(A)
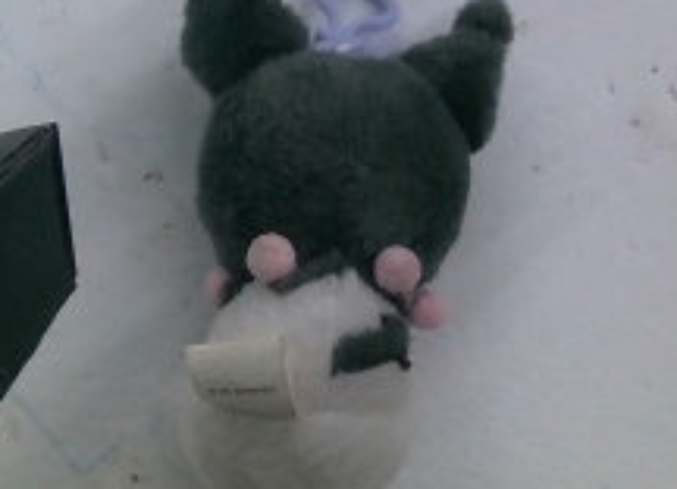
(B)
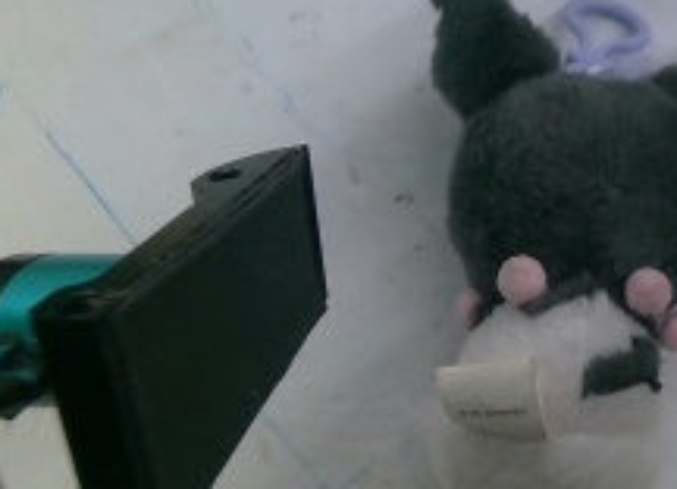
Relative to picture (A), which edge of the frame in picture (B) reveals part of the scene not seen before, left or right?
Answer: left
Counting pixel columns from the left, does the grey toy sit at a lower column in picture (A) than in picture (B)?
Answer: yes
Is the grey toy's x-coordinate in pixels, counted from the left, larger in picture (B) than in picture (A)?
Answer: yes
